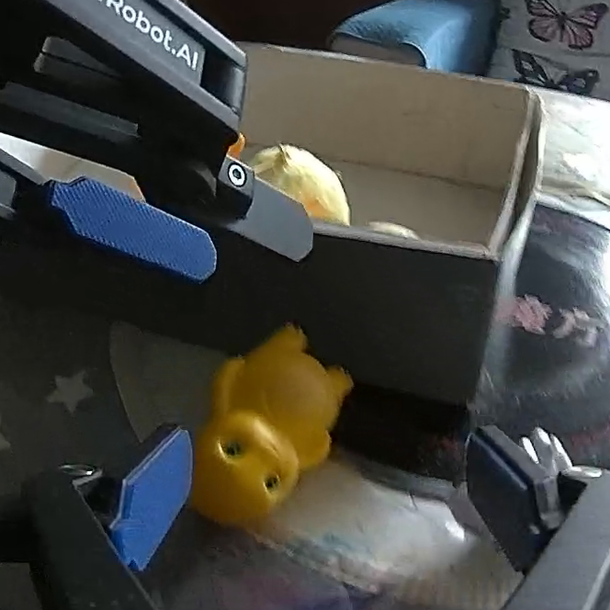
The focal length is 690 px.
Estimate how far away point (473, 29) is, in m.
1.490
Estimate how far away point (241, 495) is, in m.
0.200
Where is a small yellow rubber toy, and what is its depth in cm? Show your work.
Location: (274, 401)
Edge pixels: (212, 409), (328, 450)
Span in the image = sqrt((328 - 212)^2 + (450 - 409)^2) = 123 px
True span ≈ 4.2 cm
Distance from the camera = focal length * true span / span in the image = 690 * 4.2 / 123 = 23.6 cm
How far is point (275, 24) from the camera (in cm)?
239.9
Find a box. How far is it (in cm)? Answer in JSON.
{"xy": [432, 152], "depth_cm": 41.2}
